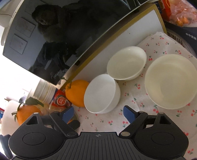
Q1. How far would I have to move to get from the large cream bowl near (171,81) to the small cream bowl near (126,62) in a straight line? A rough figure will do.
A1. About 0.15m

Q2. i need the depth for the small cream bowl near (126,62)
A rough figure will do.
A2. About 0.27m

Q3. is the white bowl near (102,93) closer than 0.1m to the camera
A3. No

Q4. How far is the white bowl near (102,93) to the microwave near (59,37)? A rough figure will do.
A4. About 0.20m

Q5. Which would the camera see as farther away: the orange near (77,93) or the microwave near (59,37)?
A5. The orange

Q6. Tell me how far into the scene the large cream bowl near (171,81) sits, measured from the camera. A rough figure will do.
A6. About 0.16m

